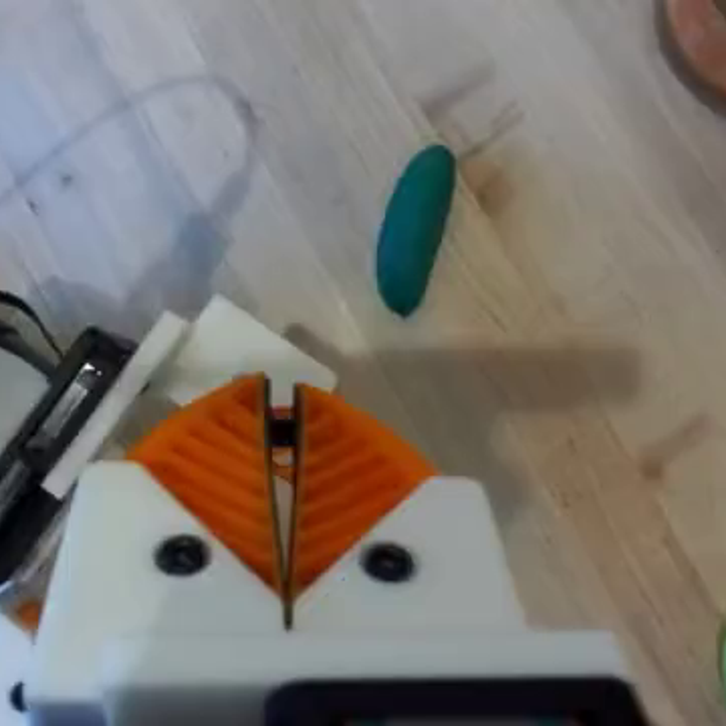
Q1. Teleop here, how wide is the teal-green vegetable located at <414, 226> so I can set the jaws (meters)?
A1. Maybe 0.032 meters.

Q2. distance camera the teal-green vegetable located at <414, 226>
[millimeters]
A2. Around 383 millimeters.

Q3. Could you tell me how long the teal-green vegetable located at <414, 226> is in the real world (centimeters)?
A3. Somewhere around 8.9 centimeters.

